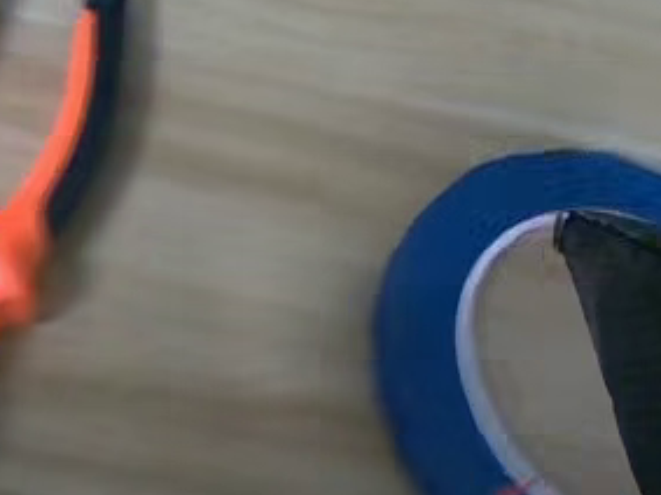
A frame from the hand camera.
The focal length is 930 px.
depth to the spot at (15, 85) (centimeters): 21
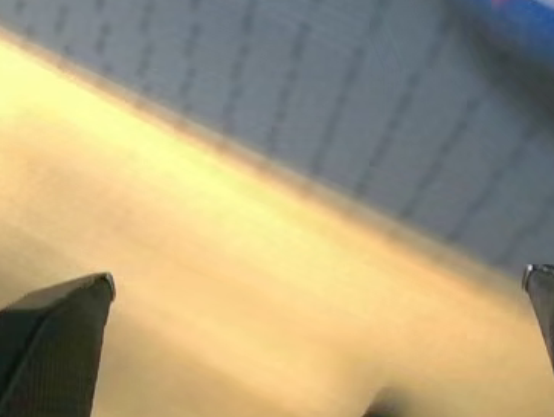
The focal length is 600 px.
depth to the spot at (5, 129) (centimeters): 29
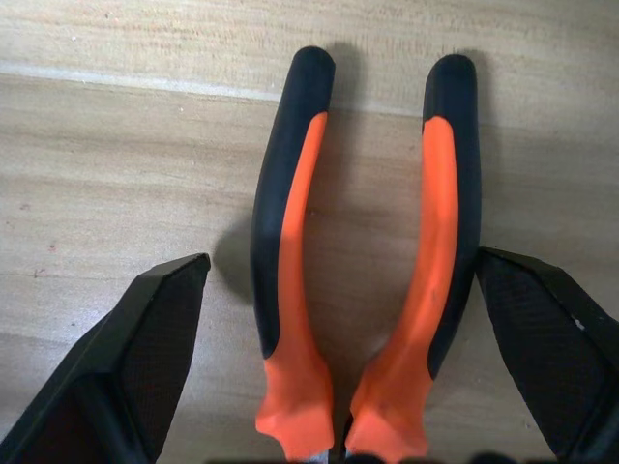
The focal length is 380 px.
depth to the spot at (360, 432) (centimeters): 9
